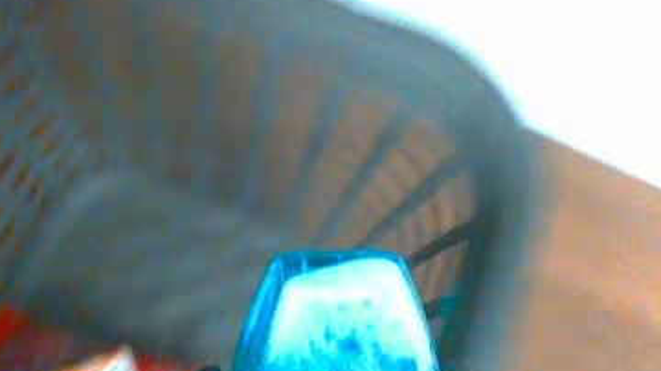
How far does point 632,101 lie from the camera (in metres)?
0.541

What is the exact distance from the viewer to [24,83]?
342 millimetres

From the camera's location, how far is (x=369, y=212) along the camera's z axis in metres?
0.372

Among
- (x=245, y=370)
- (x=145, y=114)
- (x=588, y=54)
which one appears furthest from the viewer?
(x=588, y=54)

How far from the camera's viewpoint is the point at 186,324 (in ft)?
1.447

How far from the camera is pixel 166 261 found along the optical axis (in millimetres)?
452

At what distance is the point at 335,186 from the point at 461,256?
132 millimetres

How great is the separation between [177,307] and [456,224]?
251mm

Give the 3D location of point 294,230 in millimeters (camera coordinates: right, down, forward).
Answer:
(-27, 35, 461)

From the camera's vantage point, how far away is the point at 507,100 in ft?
0.828

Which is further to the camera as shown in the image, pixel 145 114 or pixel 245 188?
pixel 245 188

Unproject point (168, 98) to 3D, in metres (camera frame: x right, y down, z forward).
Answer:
(-0.095, -0.051, 0.352)

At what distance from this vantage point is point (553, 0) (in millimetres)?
478

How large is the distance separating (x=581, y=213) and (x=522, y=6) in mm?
209

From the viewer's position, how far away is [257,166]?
39.2cm

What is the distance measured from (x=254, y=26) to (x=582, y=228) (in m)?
0.421

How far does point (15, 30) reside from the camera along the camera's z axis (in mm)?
311

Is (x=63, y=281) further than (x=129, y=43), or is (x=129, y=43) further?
(x=63, y=281)

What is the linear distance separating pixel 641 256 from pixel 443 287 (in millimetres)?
391

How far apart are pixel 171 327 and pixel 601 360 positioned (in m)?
0.369

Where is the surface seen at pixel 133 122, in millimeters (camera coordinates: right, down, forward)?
(-129, -41, 393)

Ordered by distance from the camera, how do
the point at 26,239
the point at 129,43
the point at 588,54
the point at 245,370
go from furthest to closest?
the point at 588,54 > the point at 26,239 > the point at 129,43 > the point at 245,370

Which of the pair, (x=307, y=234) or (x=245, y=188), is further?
(x=307, y=234)
